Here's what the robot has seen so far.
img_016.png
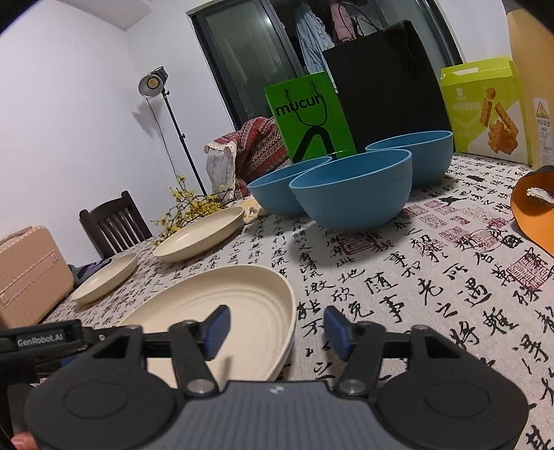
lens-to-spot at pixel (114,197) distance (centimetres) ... 119.3
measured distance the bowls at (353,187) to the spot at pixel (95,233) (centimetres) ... 114.4
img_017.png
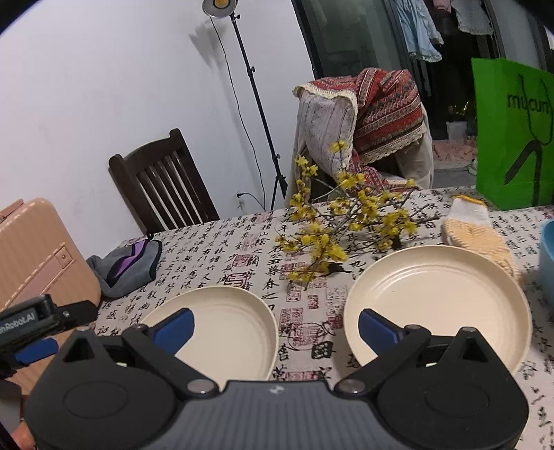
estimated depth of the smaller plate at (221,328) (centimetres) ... 30.3
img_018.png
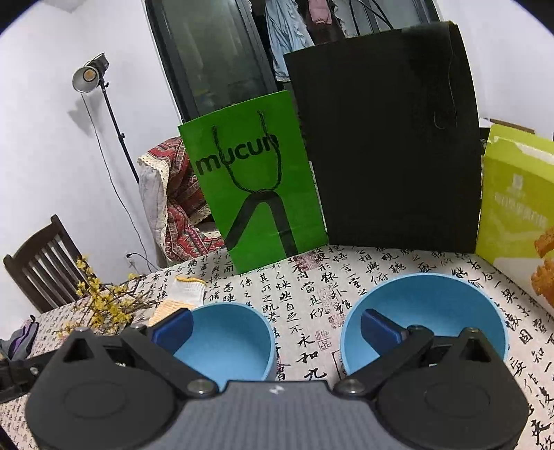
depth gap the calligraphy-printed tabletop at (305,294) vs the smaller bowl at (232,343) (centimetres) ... 7.6
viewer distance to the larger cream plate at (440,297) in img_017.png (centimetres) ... 24.8
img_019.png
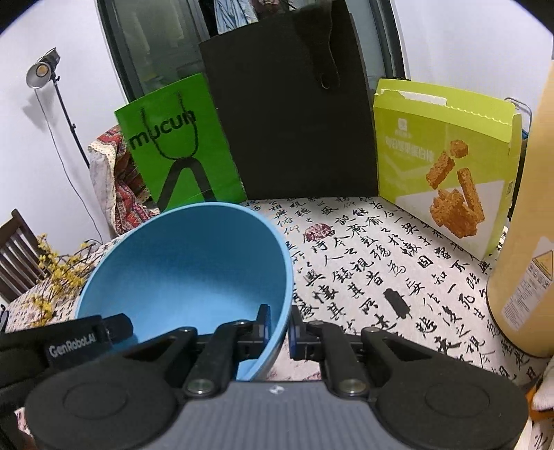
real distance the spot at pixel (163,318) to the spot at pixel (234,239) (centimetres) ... 8.6
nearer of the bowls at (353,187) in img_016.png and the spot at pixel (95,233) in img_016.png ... bowls at (353,187) in img_016.png
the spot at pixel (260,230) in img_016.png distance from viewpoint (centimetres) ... 43.5
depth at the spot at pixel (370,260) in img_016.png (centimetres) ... 23.3
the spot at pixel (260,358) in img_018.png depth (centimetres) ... 27.7
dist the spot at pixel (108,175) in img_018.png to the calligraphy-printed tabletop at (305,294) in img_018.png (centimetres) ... 178.0
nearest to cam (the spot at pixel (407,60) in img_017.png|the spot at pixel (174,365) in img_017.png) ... spot at pixel (174,365) in img_017.png
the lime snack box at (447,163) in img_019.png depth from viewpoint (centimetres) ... 25.2
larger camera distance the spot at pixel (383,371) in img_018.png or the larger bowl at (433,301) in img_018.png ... larger bowl at (433,301) in img_018.png
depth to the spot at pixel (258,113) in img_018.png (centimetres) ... 34.3
